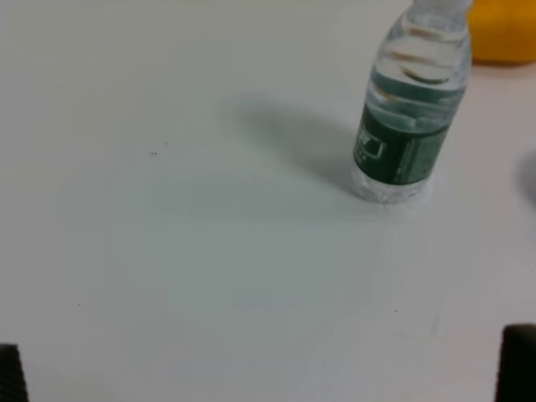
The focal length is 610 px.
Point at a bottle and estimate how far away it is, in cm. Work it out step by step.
Location: (420, 72)
Edges: (371, 73), (462, 96)
Span in the image = sqrt((462 - 371)**2 + (96 - 73)**2) = 94 px
Physical span ~ 5.5 cm
Depth = focal length * physical span / span in the image = 610 * 5.5 / 94 = 35.7 cm
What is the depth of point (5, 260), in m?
0.403
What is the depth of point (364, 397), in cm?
34.3
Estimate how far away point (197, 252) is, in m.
0.409
